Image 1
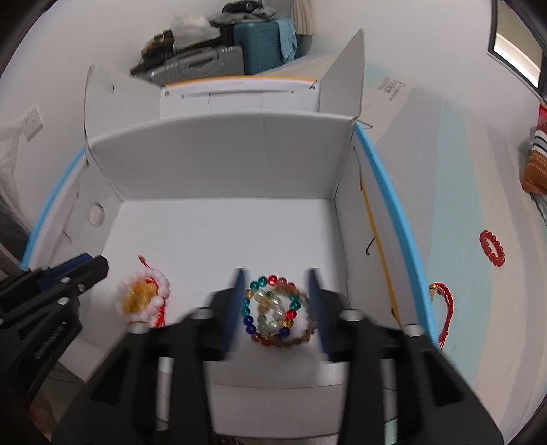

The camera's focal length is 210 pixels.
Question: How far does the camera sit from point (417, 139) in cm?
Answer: 43.8

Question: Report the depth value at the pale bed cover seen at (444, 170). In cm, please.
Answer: 36.2

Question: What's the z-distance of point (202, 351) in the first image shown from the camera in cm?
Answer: 6.2

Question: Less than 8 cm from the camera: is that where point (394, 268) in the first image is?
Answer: Nope

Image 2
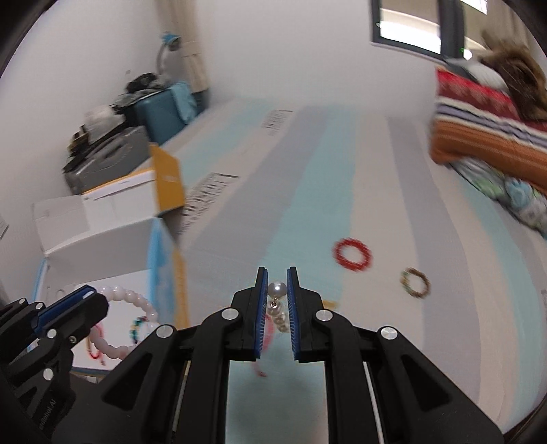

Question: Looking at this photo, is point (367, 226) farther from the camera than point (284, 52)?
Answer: Nope

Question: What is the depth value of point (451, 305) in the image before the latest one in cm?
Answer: 17.8

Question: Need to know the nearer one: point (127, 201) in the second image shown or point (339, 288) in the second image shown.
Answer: point (339, 288) in the second image shown

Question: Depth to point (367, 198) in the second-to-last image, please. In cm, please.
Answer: 16.2

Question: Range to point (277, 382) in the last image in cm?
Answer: 22.7

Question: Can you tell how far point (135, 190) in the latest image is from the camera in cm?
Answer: 47.3

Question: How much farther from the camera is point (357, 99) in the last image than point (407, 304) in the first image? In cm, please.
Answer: 83.4

